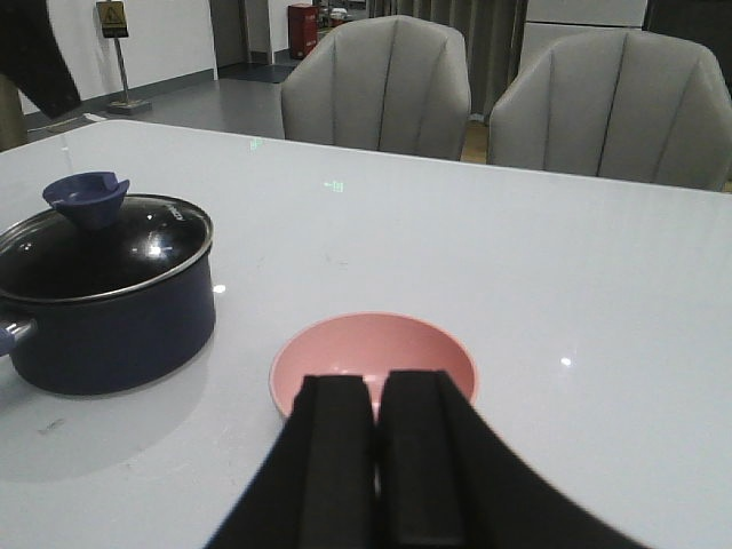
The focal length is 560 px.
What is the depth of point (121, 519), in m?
0.34
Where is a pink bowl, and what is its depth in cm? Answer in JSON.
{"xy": [359, 343], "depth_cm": 42.7}
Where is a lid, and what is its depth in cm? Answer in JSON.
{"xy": [54, 260], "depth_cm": 42.4}
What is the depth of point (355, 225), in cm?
70.8
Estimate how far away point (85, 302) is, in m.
0.39
